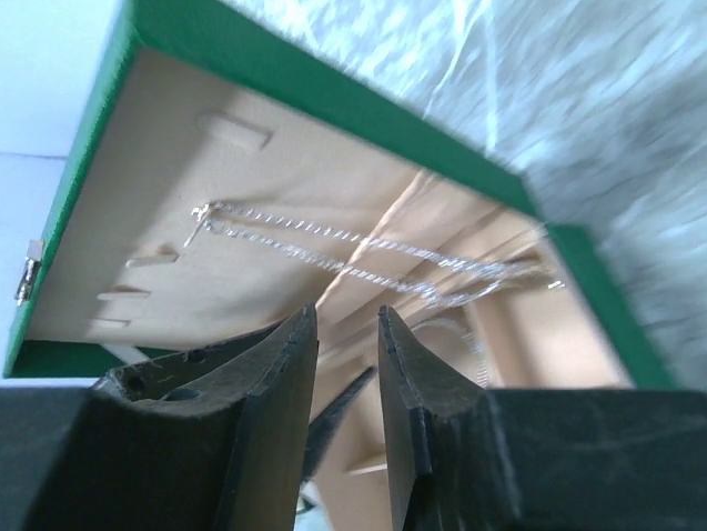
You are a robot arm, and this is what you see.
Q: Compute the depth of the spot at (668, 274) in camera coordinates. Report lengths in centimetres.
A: 20.8 centimetres
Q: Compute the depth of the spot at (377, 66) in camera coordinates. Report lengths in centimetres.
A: 32.8 centimetres
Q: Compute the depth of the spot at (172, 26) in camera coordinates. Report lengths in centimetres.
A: 9.4 centimetres
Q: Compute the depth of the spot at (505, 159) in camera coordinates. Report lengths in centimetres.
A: 26.2 centimetres
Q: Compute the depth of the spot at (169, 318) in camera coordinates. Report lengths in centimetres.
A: 24.9 centimetres
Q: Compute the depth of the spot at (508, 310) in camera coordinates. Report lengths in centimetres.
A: 25.6 centimetres
